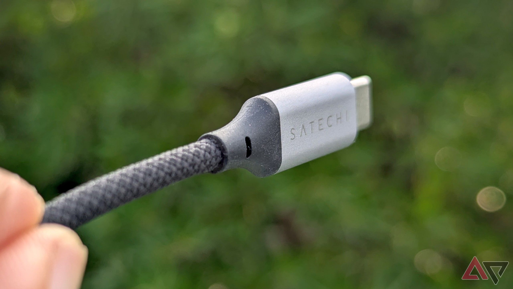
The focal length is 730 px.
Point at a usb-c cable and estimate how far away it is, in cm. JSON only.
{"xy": [237, 144], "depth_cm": 11.1}
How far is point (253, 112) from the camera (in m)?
0.115
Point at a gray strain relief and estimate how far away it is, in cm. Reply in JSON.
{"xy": [252, 138], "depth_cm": 11.4}
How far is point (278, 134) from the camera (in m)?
0.115
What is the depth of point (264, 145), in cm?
11.4
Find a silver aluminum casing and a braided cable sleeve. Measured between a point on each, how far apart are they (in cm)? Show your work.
Silver aluminum casing: pixel (315, 118), depth ≈ 11.9 cm
Braided cable sleeve: pixel (132, 183), depth ≈ 9.9 cm
Difference across the image ≈ 2.8 cm
Depth difference = 11.9 − 9.9 = 2.0 cm
Straight-line distance = √(difference across the image² + depth difference²) = √(2.8² + 2.0²) = 3.4 cm
